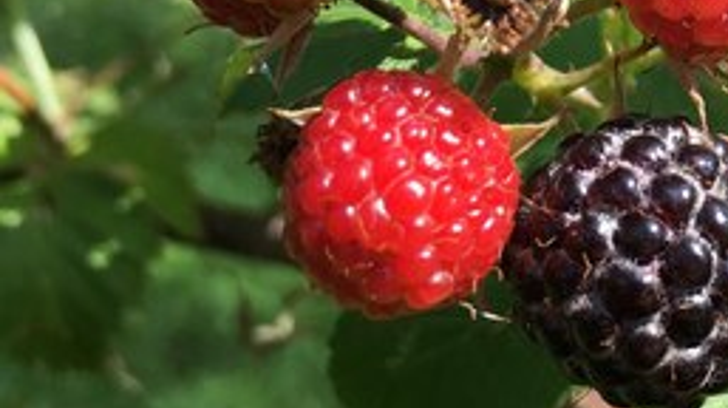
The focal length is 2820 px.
What's the distance to the point at (128, 242) from the camera position? Answer in a sentence. Its depth is about 19.6 cm.
How much distance separates the camera from the point at (590, 250)? Answer in a sentence. Its depth is about 13.4 cm.
From the camera's point of view, is the point at (123, 211) or the ripe black blackberry seen at (650, 264) farther away? Answer in a sentence. The point at (123, 211) is farther.
In this picture, how far from the camera is the red berry seen at (397, 194)? Answer in a sentence. Its depth is about 12.8 cm.
Depth reading at the point at (468, 389)? Tell me briefly. Looks like 15.7 cm.
How far is the ripe black blackberry seen at (650, 264) to the red berry seen at (397, 194)? Answer in a sentence. That's roughly 1.4 cm.
Taking depth into account, what's the distance between the point at (590, 250) and the point at (468, 389)? Answer in a sentence. My estimate is 2.6 cm.
